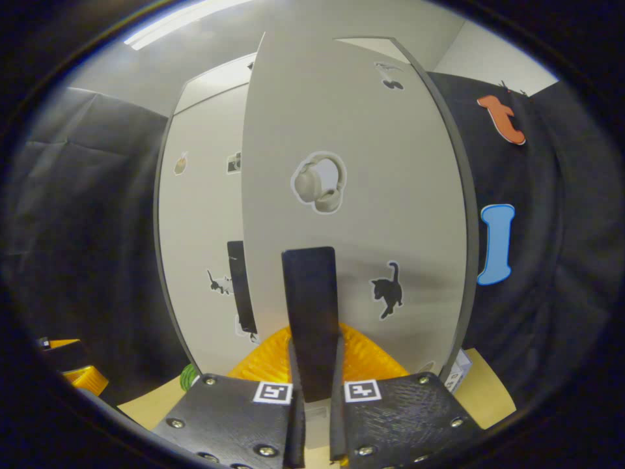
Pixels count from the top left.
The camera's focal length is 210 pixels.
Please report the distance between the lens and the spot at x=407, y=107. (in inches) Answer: 6.4 inches.
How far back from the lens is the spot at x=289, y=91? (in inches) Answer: 6.4 inches.
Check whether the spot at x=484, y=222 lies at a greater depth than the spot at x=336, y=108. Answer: Yes.
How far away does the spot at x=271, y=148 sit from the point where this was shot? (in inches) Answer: 6.3 inches.
